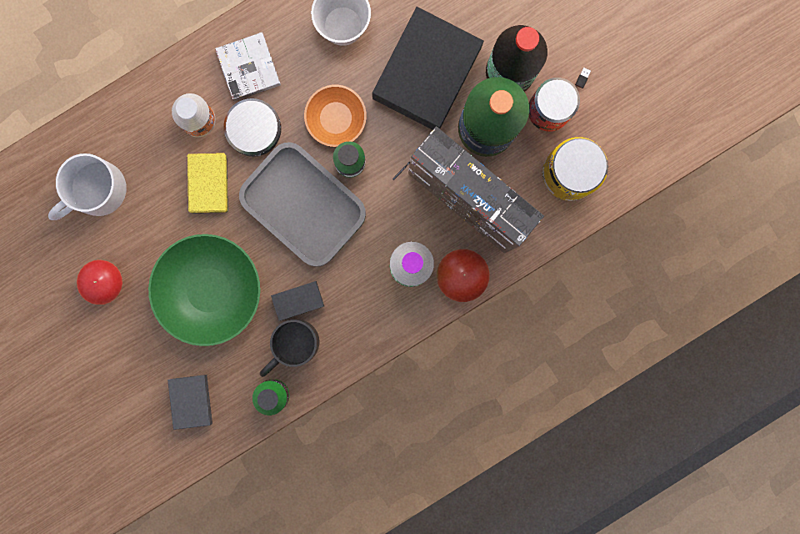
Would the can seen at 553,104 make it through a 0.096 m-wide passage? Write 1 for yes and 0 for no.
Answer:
1
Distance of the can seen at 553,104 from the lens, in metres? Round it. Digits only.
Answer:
2.3
